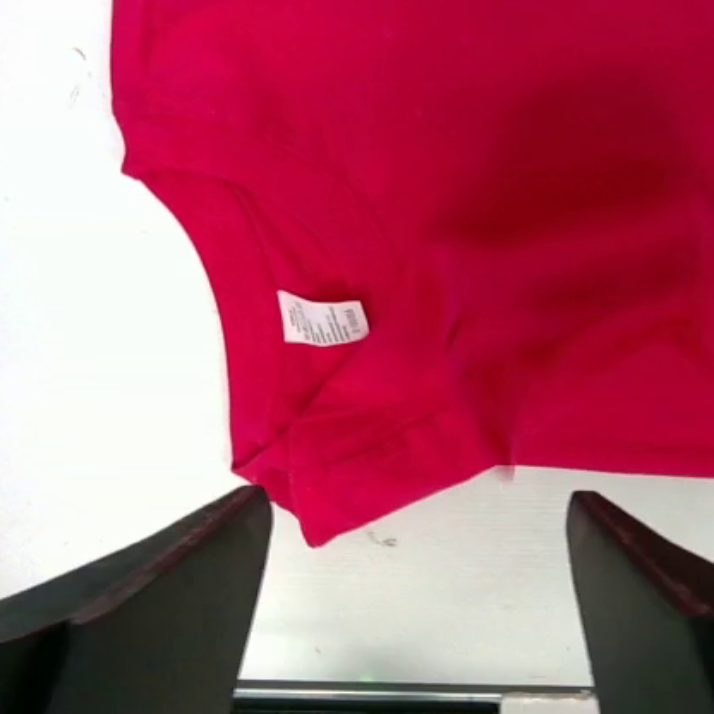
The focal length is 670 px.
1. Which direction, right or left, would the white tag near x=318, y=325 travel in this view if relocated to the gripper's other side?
right
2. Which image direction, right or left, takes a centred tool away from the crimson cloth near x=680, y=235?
left
